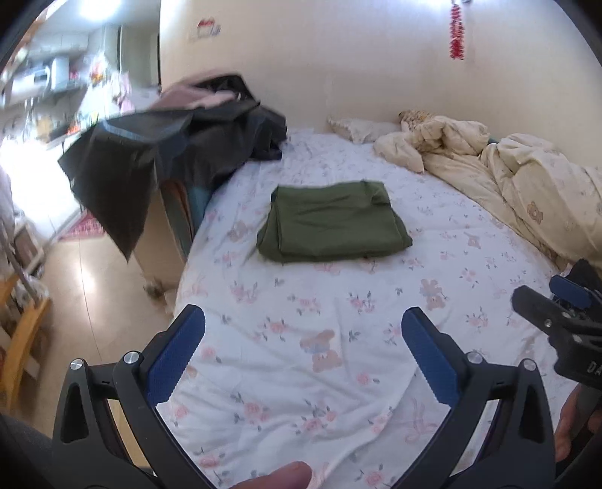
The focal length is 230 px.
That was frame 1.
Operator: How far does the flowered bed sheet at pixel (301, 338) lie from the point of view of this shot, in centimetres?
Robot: 30.5 cm.
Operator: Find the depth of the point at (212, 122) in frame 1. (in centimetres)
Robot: 56.7 cm.
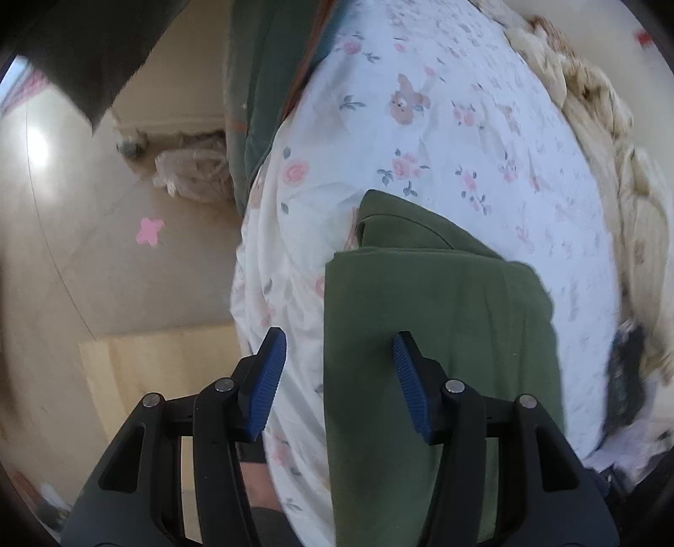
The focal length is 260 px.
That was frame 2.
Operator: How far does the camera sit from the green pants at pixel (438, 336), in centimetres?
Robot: 13.4 cm.
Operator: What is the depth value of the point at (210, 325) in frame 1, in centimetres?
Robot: 30.4 cm.
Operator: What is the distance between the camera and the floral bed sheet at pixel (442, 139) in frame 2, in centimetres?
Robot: 21.9 cm.
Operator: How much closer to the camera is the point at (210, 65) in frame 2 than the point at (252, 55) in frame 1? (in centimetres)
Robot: 80.4 cm.
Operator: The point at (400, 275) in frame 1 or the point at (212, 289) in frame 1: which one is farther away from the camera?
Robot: The point at (400, 275) in frame 1.
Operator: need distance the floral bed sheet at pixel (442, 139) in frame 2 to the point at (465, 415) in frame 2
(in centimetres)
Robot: 24.3 cm.
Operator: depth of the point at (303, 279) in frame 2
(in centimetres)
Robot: 16.5 cm.
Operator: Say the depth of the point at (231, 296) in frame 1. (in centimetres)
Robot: 35.5 cm.
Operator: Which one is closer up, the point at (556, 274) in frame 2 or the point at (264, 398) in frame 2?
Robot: The point at (264, 398) in frame 2.
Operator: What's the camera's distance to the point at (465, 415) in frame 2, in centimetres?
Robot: 6.1 cm.
